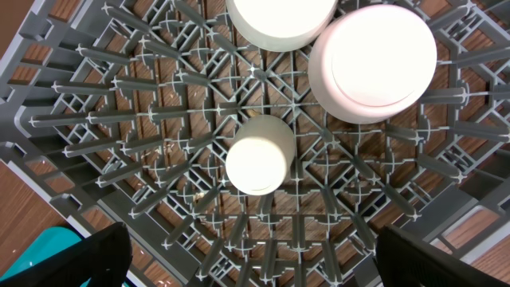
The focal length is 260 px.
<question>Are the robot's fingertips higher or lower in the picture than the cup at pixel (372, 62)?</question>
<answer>lower</answer>
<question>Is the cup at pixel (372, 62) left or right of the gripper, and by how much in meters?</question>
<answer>0.104 metres right</answer>
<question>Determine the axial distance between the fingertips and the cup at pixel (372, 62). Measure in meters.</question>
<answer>approximately 0.162 metres</answer>
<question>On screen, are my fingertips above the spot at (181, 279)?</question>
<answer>yes</answer>
